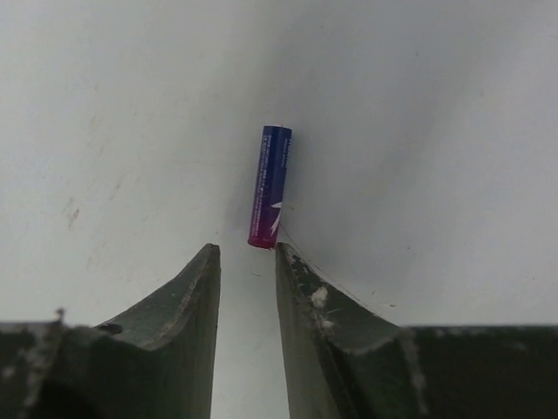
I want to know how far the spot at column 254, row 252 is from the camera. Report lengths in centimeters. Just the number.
15.6
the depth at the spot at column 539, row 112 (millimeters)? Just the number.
123
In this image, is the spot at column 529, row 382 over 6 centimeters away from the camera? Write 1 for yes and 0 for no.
0
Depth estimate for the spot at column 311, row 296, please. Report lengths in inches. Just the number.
3.7
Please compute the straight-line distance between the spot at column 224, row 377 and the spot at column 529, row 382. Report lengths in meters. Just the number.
0.144
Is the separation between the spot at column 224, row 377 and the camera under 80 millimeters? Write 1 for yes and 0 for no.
0
